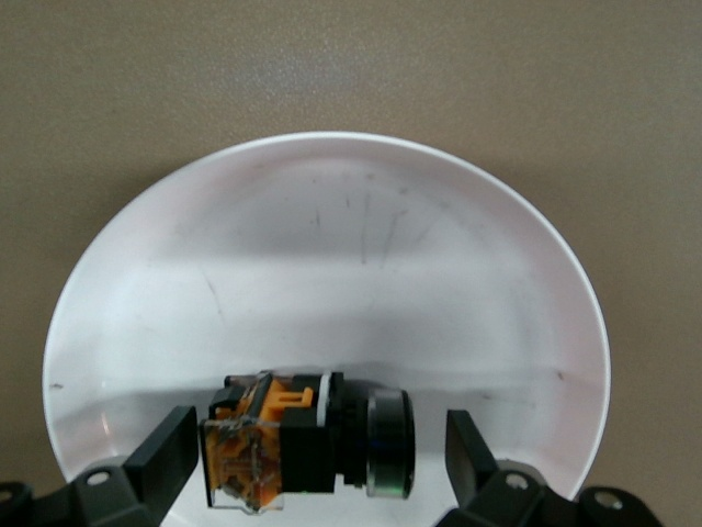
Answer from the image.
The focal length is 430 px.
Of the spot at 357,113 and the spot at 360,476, the spot at 360,476 is higher.
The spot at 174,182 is 2.0 cm above the tabletop.
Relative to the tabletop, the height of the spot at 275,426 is 2.8 cm.
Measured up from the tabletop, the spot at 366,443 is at 2.7 cm.
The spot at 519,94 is 0.0 cm above the tabletop.
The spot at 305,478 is 3.0 cm above the tabletop.
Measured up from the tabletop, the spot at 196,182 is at 1.6 cm.
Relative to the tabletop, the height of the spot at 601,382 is 1.8 cm.
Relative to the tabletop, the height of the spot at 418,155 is 1.7 cm.
